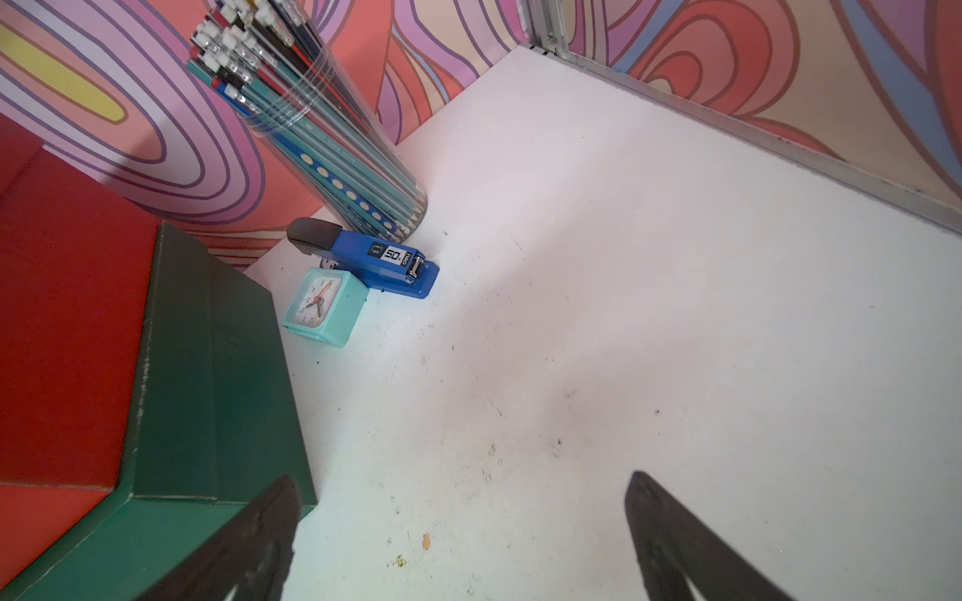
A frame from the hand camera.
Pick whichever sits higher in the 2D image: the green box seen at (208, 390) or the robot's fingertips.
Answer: the green box seen at (208, 390)
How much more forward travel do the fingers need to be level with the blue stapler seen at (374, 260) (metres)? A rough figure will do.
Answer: 0.20 metres
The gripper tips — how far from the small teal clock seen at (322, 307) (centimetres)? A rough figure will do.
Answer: 24 centimetres
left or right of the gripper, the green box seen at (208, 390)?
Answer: left
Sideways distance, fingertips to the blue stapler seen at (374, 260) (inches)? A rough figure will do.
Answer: 3 inches left
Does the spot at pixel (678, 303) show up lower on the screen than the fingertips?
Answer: no
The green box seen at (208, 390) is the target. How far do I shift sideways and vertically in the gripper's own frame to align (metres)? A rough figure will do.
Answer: 0.17 metres left; 0.06 metres down
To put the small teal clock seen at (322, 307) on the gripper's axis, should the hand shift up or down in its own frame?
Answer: down
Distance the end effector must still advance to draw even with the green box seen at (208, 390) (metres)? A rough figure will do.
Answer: 0.11 metres
